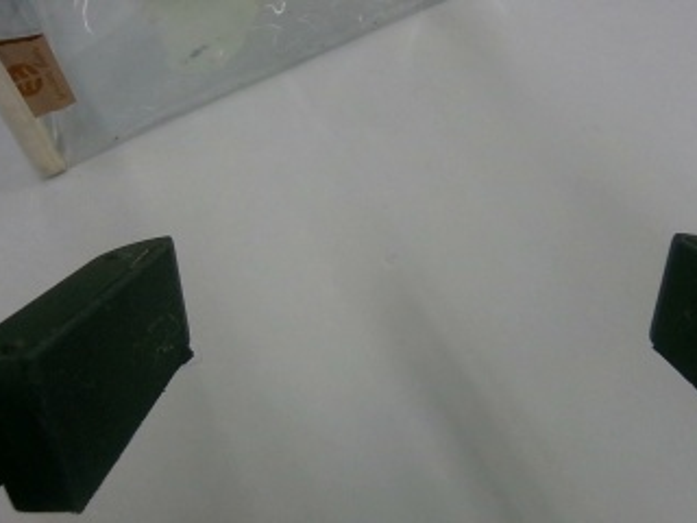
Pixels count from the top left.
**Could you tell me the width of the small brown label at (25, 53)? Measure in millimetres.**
16 mm

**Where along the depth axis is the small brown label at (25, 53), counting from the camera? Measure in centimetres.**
17.6 cm

